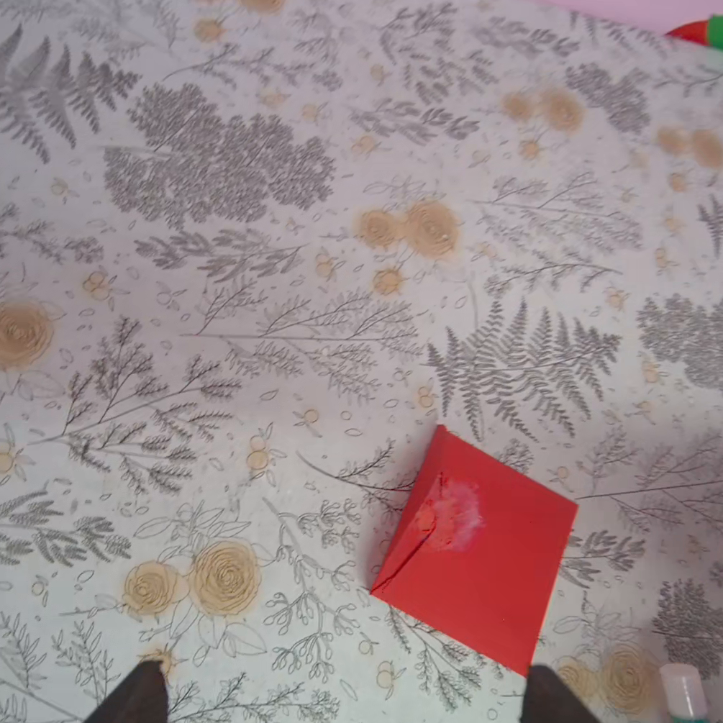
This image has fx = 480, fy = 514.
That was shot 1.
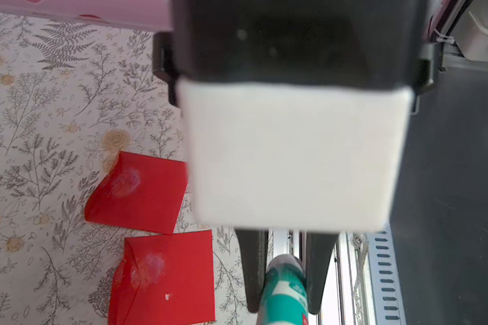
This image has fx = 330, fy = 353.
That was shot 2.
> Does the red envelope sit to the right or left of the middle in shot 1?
right
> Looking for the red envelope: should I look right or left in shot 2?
left
